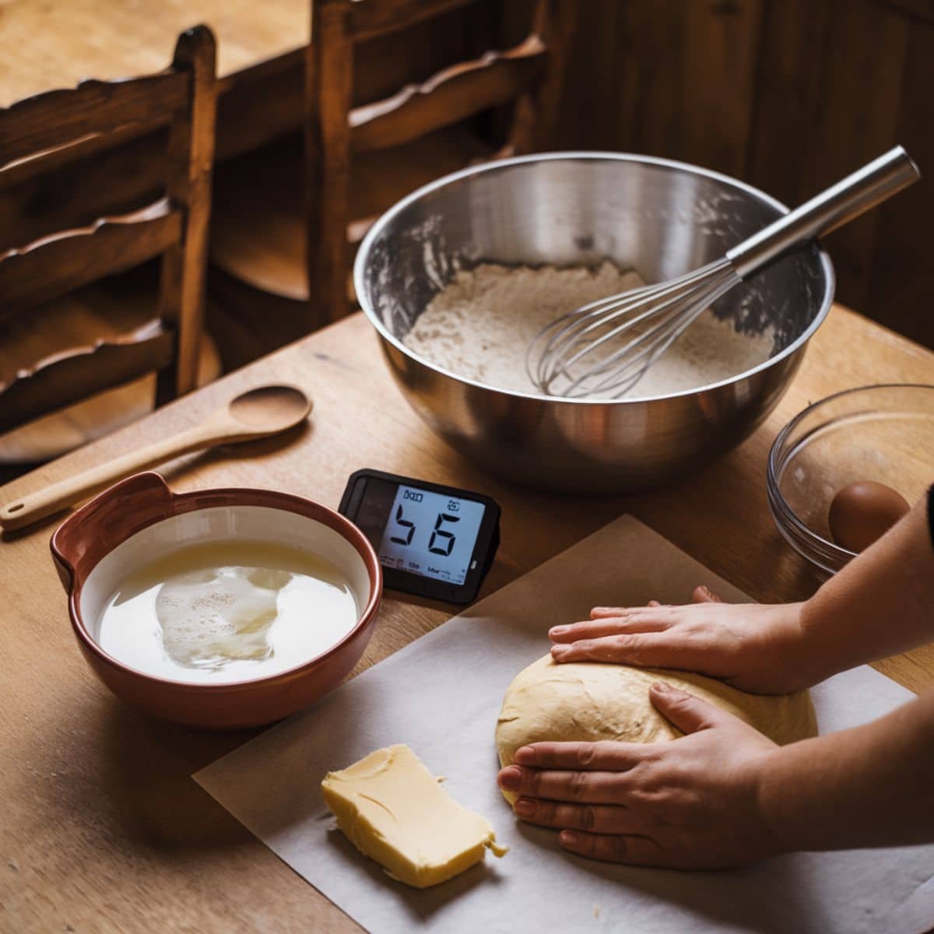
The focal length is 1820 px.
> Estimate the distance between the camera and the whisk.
Its depth is about 1086 mm.
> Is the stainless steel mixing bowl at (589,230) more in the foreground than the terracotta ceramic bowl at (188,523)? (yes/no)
no
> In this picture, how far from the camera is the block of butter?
I'd estimate 851 mm.
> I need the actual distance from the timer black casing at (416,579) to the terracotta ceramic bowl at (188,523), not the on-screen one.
approx 127 mm
